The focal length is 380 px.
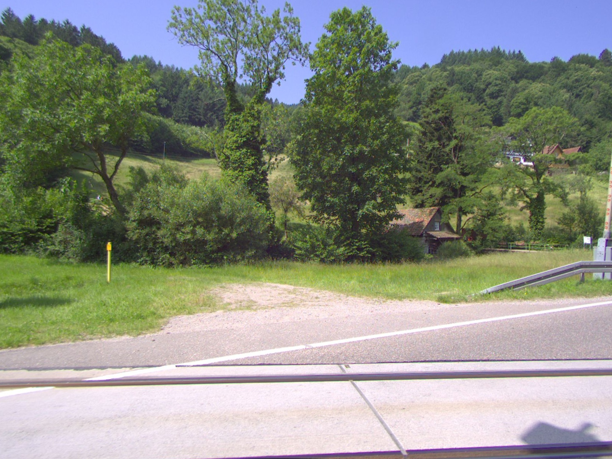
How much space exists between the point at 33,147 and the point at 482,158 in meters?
54.9

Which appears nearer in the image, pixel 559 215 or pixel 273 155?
pixel 273 155

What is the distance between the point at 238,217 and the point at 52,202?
48.8 feet

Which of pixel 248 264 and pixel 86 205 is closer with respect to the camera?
pixel 248 264

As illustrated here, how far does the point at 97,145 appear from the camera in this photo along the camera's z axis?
69.7 ft

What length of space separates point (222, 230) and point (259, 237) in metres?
2.41

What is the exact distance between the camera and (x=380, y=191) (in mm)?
26517

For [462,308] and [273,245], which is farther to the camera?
[273,245]

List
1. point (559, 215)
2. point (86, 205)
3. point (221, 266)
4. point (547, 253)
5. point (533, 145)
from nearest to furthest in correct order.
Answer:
point (221, 266) < point (86, 205) < point (547, 253) < point (533, 145) < point (559, 215)

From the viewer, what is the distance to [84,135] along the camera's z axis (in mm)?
18267

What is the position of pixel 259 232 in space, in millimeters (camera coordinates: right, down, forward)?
(-2459, 146, 19660)

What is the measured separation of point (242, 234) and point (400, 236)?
1528 centimetres

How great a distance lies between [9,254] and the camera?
22893mm

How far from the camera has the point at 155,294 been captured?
9188mm

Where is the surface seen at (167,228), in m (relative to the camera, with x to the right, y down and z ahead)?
(-6.93, -0.07, 18.46)

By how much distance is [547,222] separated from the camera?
235 feet

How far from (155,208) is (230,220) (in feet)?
12.2

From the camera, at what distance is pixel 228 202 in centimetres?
1801

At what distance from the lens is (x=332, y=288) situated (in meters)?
10.2

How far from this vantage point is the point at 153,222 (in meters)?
20.2

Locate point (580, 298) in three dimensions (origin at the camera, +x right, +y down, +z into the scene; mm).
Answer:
(6011, 1450, 8618)

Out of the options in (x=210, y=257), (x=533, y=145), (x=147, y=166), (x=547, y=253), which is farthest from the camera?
(x=533, y=145)

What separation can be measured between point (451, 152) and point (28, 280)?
53.3 metres
